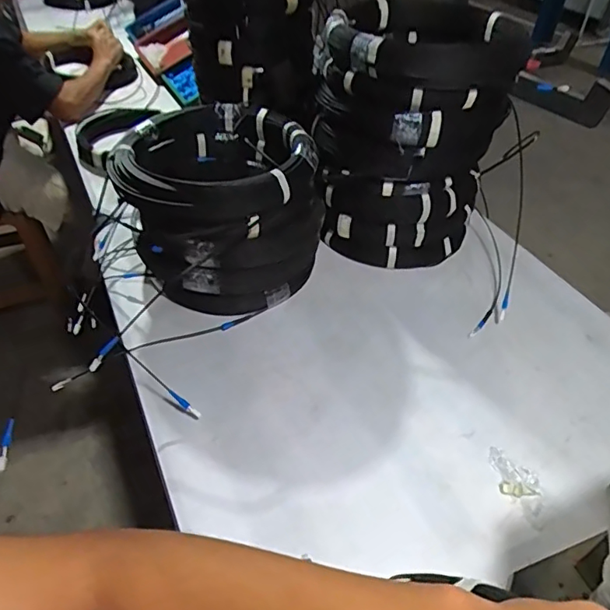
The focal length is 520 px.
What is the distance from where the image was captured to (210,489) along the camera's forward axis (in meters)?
0.618

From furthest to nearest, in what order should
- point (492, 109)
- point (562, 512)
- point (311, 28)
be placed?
point (311, 28)
point (492, 109)
point (562, 512)

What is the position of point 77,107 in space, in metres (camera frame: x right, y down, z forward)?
(-0.586, -0.508, 1.332)

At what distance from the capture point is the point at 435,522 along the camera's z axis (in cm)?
60.9

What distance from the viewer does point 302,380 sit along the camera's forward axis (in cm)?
73.4

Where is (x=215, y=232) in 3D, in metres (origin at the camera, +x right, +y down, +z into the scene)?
(-0.125, -0.101, 0.717)

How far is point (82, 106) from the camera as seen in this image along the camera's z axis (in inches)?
51.12

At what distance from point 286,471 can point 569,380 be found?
0.437 m

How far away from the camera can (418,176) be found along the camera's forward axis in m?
0.808

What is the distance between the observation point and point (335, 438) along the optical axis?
2.219 feet

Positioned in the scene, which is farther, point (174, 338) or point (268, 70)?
point (268, 70)

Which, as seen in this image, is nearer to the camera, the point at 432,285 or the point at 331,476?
the point at 331,476

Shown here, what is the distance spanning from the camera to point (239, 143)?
903mm

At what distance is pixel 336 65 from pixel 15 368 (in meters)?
1.445

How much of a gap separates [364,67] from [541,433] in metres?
0.557

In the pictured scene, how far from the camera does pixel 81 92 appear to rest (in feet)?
4.227

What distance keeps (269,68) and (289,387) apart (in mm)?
694

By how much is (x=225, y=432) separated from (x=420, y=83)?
53.2 centimetres

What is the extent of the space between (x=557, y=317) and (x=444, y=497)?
385mm

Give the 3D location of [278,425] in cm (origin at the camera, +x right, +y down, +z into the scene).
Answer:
(-3.5, 15.9, 68.4)

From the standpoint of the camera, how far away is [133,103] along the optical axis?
150.0 centimetres

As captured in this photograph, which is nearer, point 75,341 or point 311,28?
point 311,28

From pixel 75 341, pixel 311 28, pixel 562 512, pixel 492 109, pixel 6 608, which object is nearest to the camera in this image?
pixel 6 608
